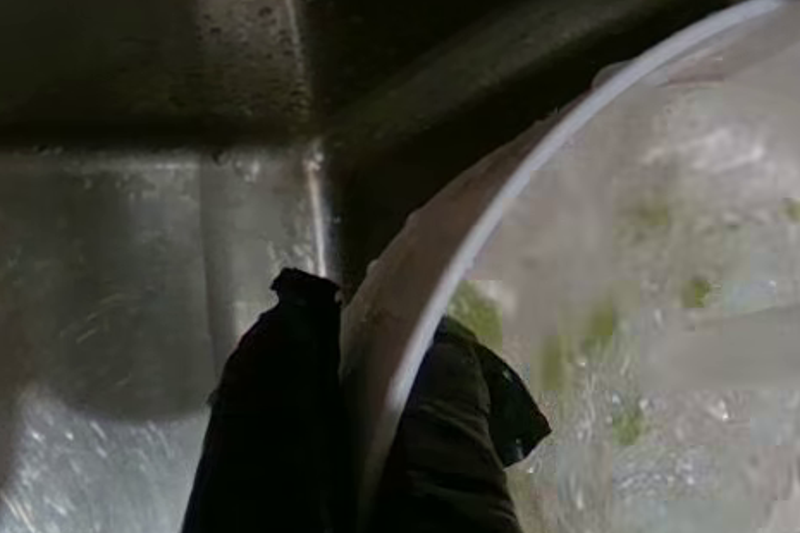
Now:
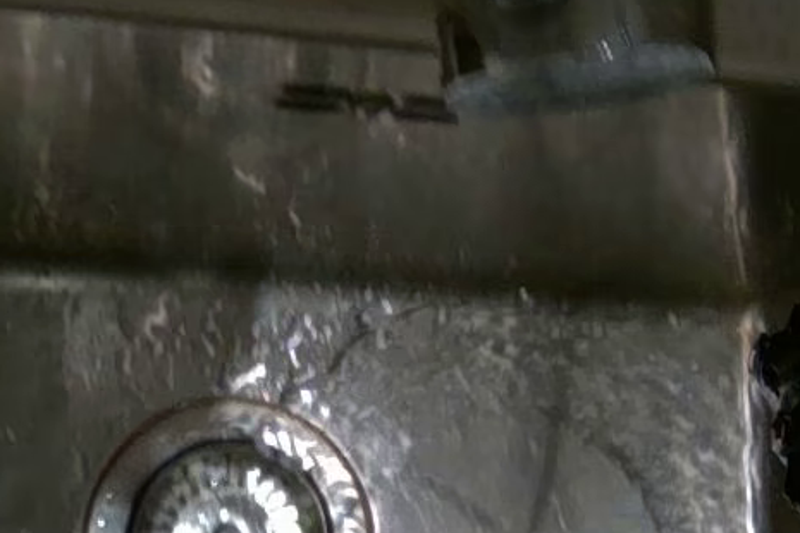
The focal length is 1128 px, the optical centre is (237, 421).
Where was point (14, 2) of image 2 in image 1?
out of view
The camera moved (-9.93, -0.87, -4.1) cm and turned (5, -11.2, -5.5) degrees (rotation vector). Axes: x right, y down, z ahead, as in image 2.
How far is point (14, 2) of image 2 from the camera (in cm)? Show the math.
Match in image 1: out of view, so can't triangulate
Depth by eye ≈ 23.1 cm
